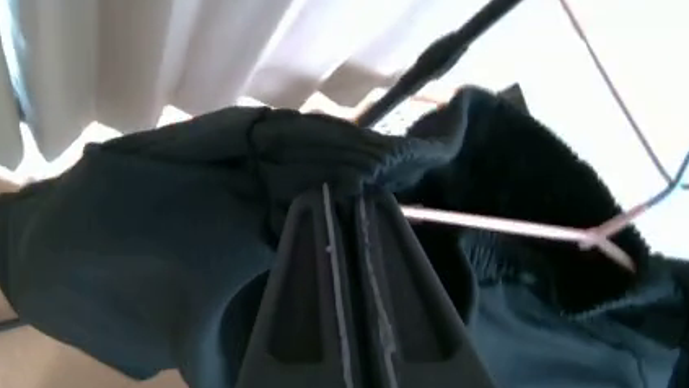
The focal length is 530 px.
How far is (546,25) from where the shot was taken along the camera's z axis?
1367 mm

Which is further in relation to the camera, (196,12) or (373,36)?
(373,36)

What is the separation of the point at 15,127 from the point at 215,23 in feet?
1.377

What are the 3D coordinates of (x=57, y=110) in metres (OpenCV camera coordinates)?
(-0.528, -0.156, 0.941)

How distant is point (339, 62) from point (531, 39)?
0.565 m

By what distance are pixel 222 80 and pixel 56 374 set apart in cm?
69.4

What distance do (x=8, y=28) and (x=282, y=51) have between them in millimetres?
575

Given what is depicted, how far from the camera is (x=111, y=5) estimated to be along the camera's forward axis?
792 millimetres

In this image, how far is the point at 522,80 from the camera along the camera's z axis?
173.0 cm

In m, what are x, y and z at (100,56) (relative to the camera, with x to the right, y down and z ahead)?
(-0.434, -0.245, 0.920)

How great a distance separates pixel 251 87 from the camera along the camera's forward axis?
1303mm

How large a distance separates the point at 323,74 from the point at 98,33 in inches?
19.99

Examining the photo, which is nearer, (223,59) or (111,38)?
(111,38)

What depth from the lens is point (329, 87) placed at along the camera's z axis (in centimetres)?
130.3

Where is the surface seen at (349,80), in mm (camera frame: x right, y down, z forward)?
(10, -274, 1303)

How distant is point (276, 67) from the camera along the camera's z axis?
1227 mm

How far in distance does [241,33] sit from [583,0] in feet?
2.667

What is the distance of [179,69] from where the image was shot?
106.0 cm

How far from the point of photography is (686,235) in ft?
4.642

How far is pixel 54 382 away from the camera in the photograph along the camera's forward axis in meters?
1.004
